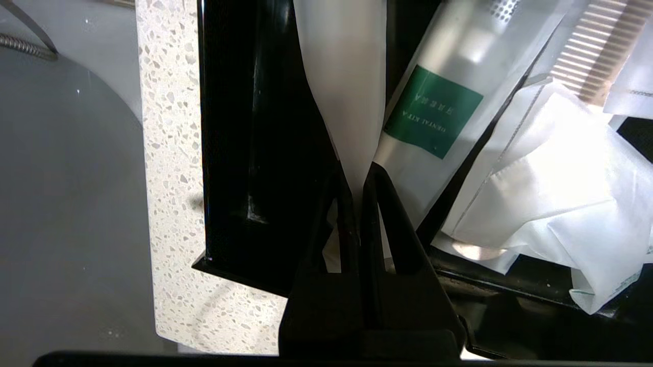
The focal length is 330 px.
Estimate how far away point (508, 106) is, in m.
0.121
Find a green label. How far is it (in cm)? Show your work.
Pixel: (436, 106)
Edges: (416, 145), (449, 80)
Size in pixels = √((449 - 416)² + (145 - 80)²) = 73 px
Real size ≈ 2.7 cm
Depth = focal length × real size / size in pixels = 330 × 2.7 / 73 = 12.2 cm
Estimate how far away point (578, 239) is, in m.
0.119
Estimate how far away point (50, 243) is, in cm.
119.6
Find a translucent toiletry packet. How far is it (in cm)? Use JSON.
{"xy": [554, 203], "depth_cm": 11.6}
